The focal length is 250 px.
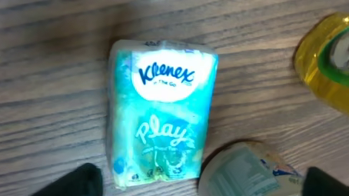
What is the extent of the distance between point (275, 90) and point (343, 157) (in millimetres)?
115

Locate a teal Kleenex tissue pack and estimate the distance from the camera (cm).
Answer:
(162,112), 12.2 cm

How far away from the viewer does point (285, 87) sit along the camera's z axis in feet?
0.56

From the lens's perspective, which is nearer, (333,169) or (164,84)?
(164,84)

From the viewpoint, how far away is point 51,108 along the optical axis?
0.453 feet

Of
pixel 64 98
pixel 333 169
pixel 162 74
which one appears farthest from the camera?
pixel 333 169

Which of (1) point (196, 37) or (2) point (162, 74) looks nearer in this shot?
(2) point (162, 74)

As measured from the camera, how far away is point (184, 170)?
137 mm

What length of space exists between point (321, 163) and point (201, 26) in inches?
6.58

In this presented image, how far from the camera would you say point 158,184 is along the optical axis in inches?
6.86

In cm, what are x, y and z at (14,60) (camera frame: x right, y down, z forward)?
(-7.5, -1.8, 12.5)

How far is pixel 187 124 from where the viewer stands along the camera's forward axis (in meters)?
0.13

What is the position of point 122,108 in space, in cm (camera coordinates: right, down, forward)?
(-2.3, 0.4, 11.7)

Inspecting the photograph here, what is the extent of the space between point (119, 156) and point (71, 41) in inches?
2.42

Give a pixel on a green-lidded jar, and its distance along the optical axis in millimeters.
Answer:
(250, 190), 135 millimeters

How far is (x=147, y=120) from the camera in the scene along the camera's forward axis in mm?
121

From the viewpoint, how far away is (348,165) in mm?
222

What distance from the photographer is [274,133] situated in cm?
18.3

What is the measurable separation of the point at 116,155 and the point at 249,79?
0.09m
